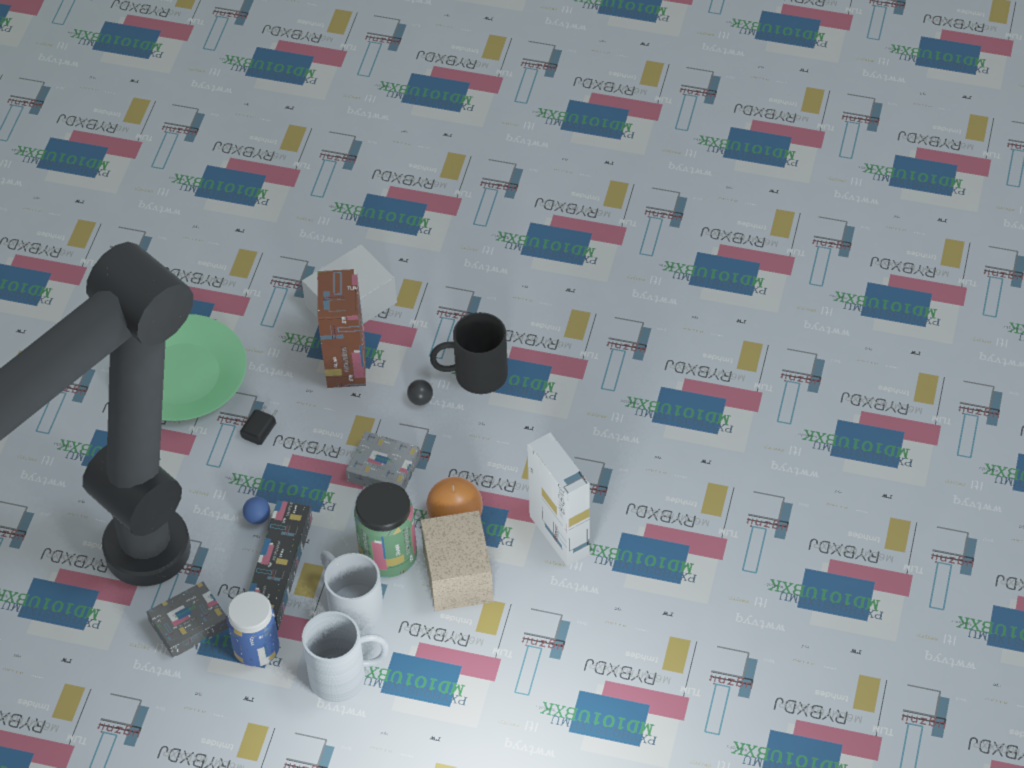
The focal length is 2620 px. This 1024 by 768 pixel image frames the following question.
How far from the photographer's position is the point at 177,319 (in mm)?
3361

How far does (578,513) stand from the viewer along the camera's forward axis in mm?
3620

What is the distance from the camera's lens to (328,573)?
3628mm

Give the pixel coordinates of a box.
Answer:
(281, 554)

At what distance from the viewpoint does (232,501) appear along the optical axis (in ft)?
12.437

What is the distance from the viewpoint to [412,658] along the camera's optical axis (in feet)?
11.903

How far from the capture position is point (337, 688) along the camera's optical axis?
356.0cm

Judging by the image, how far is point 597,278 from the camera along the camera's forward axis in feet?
13.189

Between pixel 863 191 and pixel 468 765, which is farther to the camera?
pixel 863 191

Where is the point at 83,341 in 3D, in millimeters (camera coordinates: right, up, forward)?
(-540, 54, 3303)

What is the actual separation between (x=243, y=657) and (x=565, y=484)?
504 millimetres

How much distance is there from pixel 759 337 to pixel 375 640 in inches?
31.64

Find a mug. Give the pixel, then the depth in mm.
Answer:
(353, 587), 3694 mm

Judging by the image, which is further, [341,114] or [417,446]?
[341,114]

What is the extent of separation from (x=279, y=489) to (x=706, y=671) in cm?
68.0

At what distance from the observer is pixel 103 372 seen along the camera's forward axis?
12.911 feet

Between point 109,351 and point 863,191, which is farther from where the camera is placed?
point 863,191

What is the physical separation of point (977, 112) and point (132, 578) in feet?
5.088

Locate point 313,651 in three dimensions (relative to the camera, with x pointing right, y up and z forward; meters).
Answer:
(-0.272, -0.366, 3.593)
